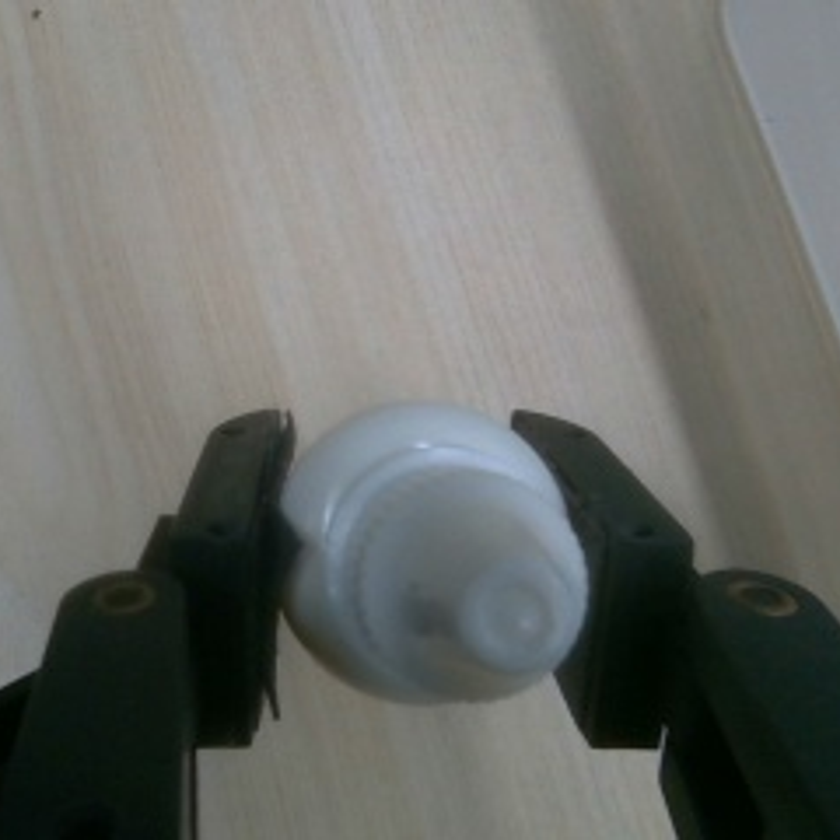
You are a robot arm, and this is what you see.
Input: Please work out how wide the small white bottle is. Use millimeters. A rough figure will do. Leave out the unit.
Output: 29
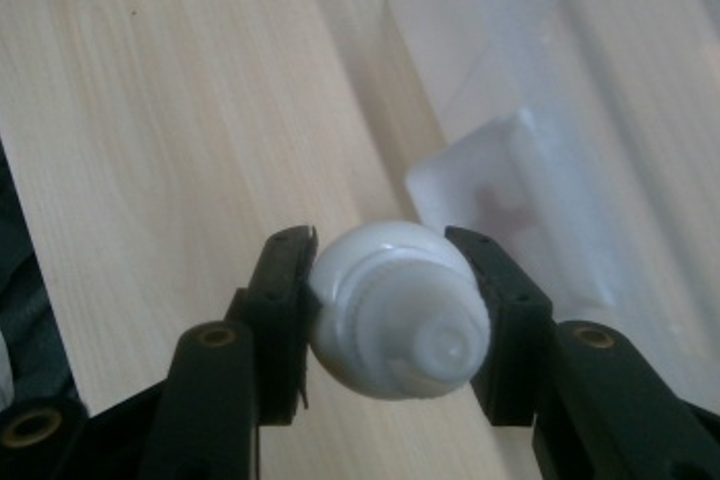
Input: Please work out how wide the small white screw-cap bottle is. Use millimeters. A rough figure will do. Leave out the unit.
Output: 29
